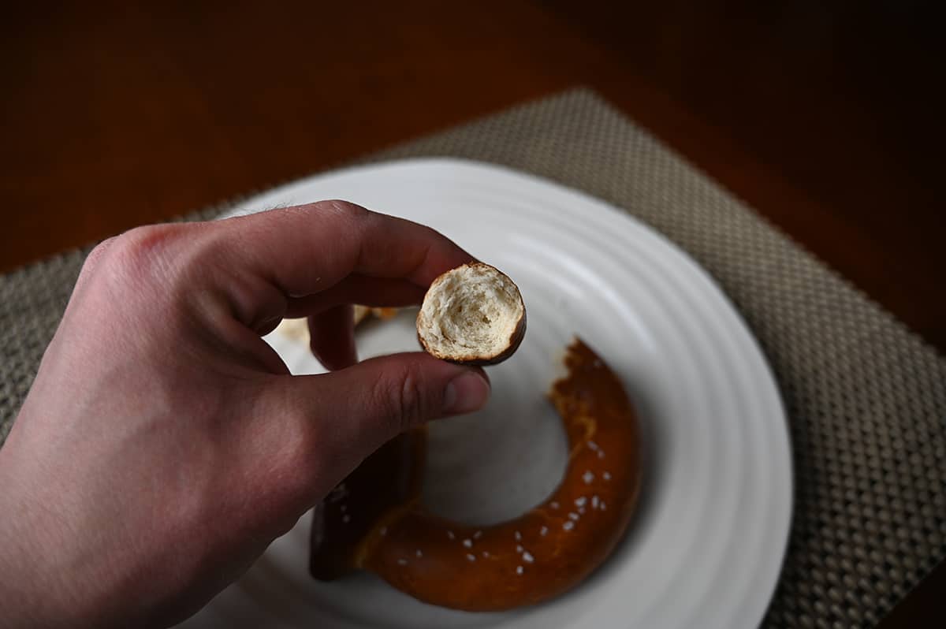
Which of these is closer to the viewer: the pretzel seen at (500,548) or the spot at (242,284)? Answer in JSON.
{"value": "spot at (242,284)"}
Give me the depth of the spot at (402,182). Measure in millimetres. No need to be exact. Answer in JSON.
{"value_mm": 420}
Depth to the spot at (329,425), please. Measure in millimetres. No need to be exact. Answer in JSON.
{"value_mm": 246}
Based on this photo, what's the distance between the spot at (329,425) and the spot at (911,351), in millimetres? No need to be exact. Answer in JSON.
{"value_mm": 256}
